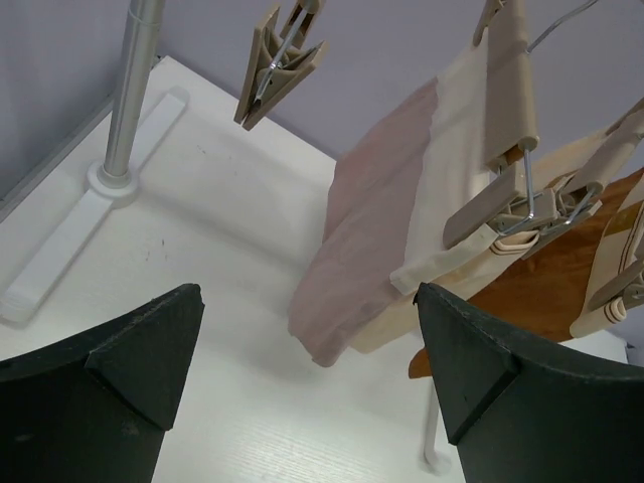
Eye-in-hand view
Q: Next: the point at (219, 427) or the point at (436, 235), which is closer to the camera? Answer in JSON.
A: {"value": "point at (436, 235)"}
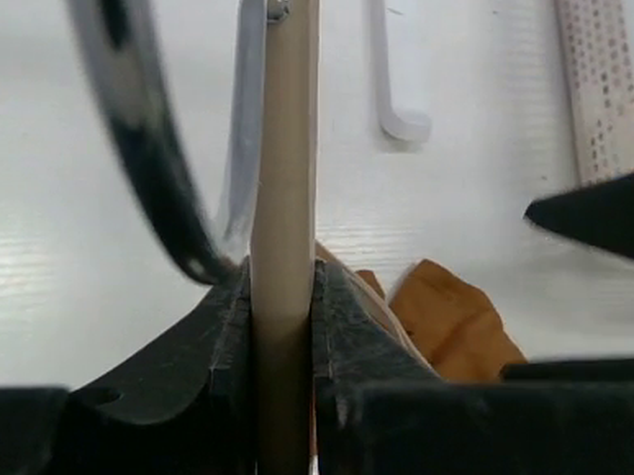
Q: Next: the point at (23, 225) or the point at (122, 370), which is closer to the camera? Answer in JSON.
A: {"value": "point at (122, 370)"}
